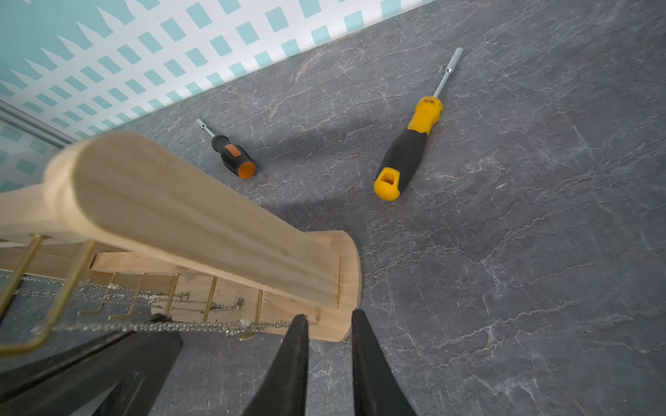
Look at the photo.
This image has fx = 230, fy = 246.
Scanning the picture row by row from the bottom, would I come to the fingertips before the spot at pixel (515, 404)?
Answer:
No.
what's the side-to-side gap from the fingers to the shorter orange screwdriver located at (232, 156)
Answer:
That's 12.7 cm left.
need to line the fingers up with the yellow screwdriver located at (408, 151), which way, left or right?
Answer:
For the yellow screwdriver located at (408, 151), it's right.
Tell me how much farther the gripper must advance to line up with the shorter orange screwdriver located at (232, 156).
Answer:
The shorter orange screwdriver located at (232, 156): 23.4 cm.
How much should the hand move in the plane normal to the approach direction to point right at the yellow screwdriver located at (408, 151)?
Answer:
Move 7.4 cm right and 2.9 cm up.
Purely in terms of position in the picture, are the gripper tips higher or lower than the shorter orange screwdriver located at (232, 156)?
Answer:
The gripper tips are lower in the picture.
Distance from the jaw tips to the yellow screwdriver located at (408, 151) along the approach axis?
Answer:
Roughly 15.5 cm ahead of the tips.
